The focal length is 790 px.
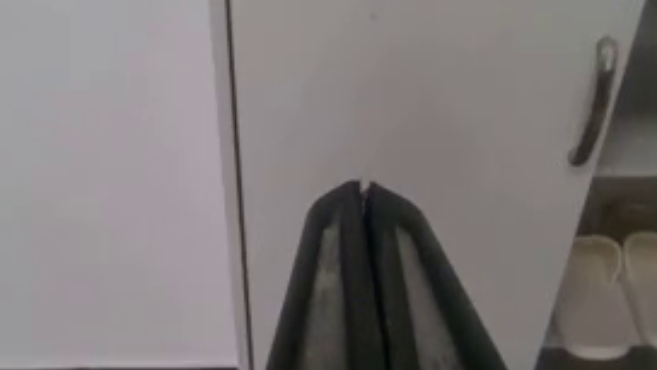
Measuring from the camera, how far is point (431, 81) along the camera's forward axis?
1.454 ft

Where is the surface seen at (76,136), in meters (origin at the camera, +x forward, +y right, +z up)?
(0.746, -0.239, 0.046)

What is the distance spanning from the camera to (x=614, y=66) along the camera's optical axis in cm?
44.9

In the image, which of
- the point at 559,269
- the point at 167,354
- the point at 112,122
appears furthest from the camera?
the point at 167,354

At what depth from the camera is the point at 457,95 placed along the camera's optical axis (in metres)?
0.451

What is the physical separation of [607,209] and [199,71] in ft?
1.424

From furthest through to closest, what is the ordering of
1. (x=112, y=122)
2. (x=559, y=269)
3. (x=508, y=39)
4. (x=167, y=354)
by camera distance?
(x=167, y=354) > (x=112, y=122) > (x=559, y=269) > (x=508, y=39)

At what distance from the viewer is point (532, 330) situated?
1.945 ft

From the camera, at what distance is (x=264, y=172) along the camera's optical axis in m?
0.470

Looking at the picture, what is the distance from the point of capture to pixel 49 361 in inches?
37.27

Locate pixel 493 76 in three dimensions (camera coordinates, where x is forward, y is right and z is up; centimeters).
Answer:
(44.6, 9.0, 5.9)

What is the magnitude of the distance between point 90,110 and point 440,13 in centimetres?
41.8

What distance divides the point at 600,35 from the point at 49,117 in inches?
19.79

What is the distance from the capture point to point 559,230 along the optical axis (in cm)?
52.9

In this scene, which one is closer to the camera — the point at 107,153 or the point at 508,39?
the point at 508,39

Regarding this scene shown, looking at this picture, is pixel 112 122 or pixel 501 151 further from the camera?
pixel 112 122

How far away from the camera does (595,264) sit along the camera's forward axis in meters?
0.746

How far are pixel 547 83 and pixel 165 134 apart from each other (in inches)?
16.02

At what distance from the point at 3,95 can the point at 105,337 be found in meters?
0.334

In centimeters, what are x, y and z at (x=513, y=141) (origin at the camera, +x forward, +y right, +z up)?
(47.7, 10.9, 2.5)

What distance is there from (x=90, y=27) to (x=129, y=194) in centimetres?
18.1

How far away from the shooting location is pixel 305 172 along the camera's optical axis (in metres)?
0.474

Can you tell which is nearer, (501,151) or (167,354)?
(501,151)
